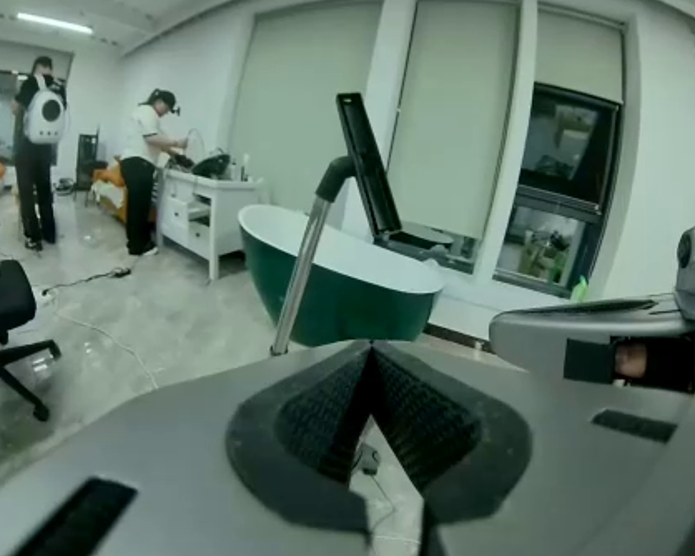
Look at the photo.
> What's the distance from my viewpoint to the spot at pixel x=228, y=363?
Estimated at 48.6 inches.
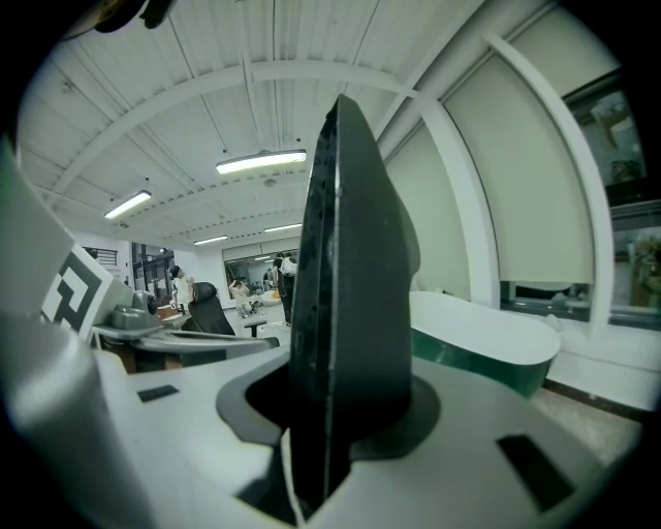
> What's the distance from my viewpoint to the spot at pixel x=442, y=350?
Estimated at 29.2 inches.
